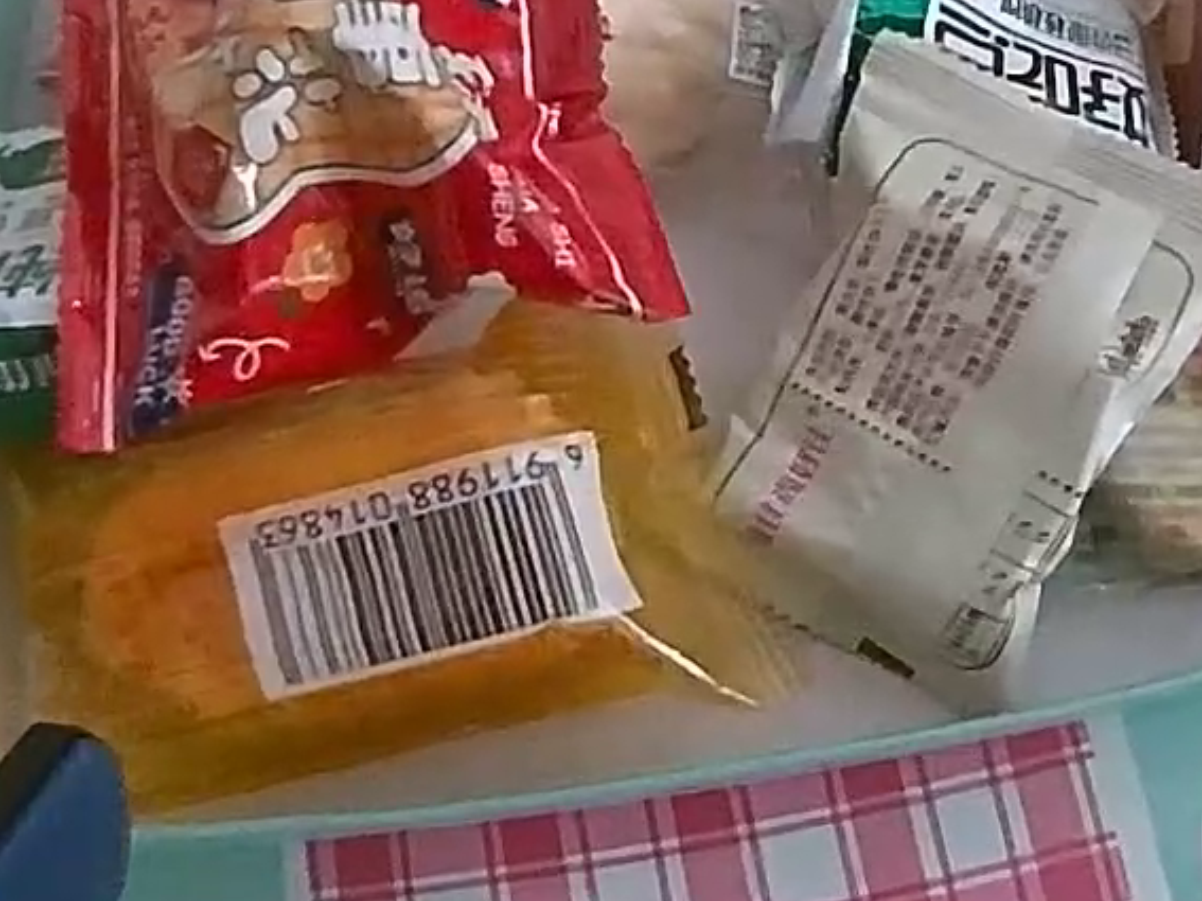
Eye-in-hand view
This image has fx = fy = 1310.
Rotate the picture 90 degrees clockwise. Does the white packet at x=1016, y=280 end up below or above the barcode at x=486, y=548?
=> below
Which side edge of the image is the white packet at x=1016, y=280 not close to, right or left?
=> left
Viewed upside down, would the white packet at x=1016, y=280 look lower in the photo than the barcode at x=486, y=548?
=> yes
